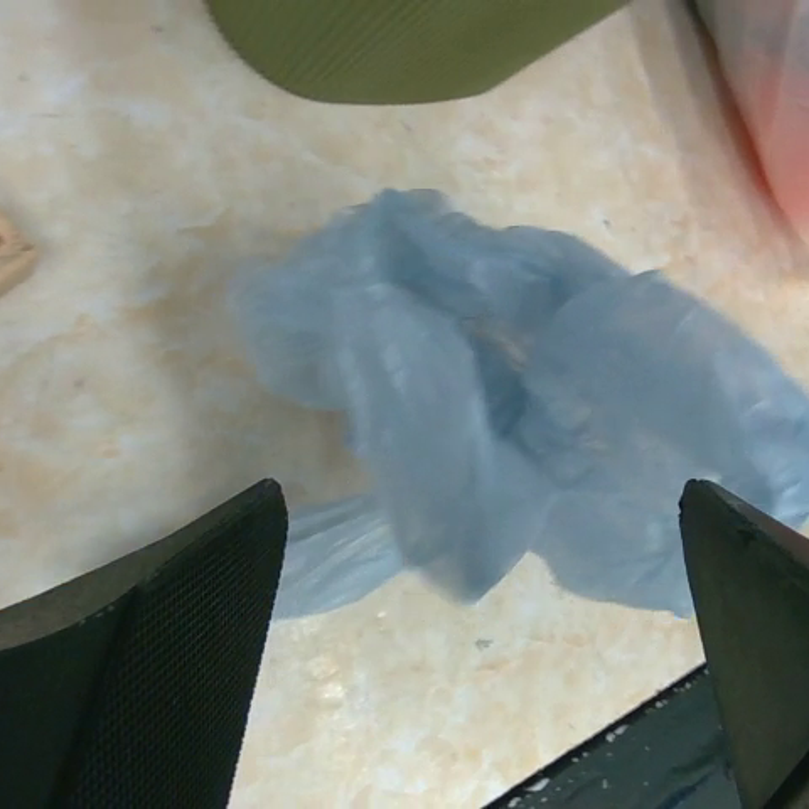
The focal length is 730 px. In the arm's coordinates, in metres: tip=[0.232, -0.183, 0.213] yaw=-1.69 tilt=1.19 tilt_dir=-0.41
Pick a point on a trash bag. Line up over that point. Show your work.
Trash bag: pixel (543, 388)
Spot straight below the gripper: (384, 511)
Offset right in the image ~ 0.032 m
Offset up in the image ~ 0.032 m
Image right, in the arm's axes = (cos(yaw), sin(yaw)) = (cos(-1.69), sin(-1.69)) = (-0.119, -0.993)
Image up, in the arm's axes = (-sin(yaw), cos(yaw)) = (0.993, -0.119)
Move = offset right * image right + offset up * image up = 0.032 * (-0.119, -0.993) + 0.032 * (0.993, -0.119) = (0.028, -0.036) m
Target = tip + move = (0.232, -0.183) + (0.028, -0.036) = (0.260, -0.219) m
Distance to move = sqrt(0.028**2 + (-0.036)**2) = 0.046 m
Lined up already (within 0.02 m)? 0.046 >= 0.02, so no
